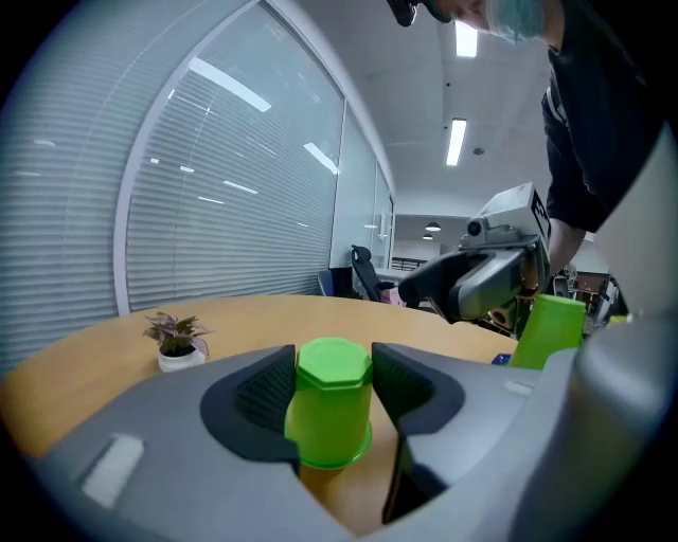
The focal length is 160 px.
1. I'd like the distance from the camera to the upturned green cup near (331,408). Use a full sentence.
Measured from the camera, the upturned green cup near (331,408) is 7.5 centimeters away.
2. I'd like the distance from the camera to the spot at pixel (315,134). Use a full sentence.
Measured from the camera, the spot at pixel (315,134) is 83.7 centimeters away.
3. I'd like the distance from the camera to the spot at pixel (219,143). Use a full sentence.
Measured from the camera, the spot at pixel (219,143) is 40.3 centimeters away.
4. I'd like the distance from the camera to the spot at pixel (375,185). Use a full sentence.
Measured from the camera, the spot at pixel (375,185) is 214.3 centimeters away.
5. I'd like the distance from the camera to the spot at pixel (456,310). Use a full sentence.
Measured from the camera, the spot at pixel (456,310) is 9.1 centimeters away.
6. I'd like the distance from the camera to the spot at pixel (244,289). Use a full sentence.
Measured from the camera, the spot at pixel (244,289) is 59.9 centimeters away.
